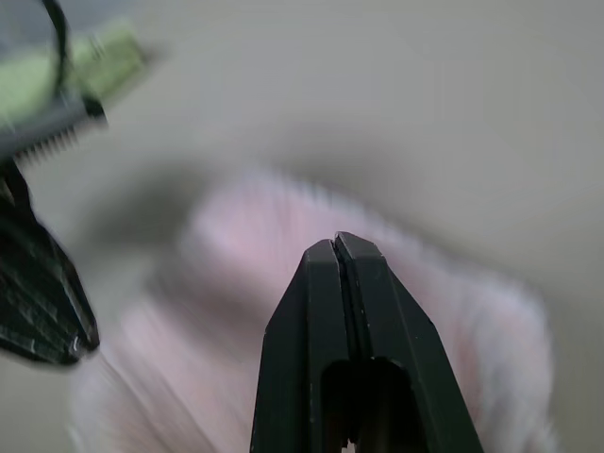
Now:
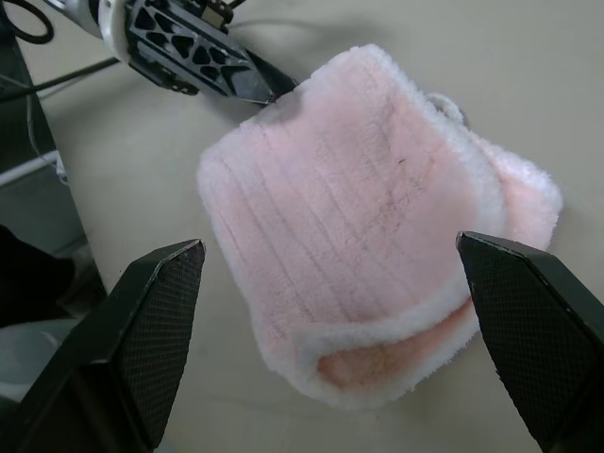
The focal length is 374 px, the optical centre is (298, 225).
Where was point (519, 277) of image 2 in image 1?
on the gripper
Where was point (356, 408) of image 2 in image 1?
out of view
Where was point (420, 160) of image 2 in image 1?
hidden
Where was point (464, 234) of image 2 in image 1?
on the gripper
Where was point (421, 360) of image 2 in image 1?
out of view
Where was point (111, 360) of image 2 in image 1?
on the gripper
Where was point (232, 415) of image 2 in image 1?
out of view
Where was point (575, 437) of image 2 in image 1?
on the gripper
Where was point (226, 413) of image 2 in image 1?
out of view
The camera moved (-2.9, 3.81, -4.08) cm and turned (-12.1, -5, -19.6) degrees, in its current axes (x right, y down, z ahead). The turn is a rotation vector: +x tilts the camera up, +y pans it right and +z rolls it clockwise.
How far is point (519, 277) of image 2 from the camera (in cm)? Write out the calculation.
In image 1: it moves with the camera, so can't triangulate
Depth by eye ≈ 7.5 cm
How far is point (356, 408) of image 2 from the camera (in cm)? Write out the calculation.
In image 1: out of view, so can't triangulate
Depth by eye ≈ 14.3 cm
